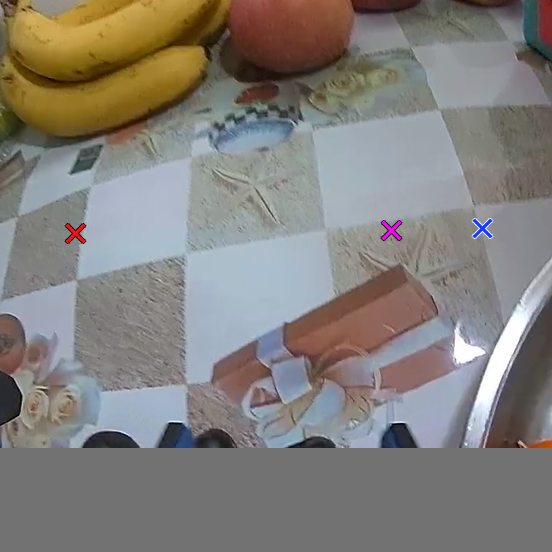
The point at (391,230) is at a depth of 18.5 centimeters.
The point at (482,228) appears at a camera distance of 17.5 centimeters.
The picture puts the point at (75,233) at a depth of 23.7 centimeters.
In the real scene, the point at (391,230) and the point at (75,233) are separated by 17.0 centimeters, point to point.
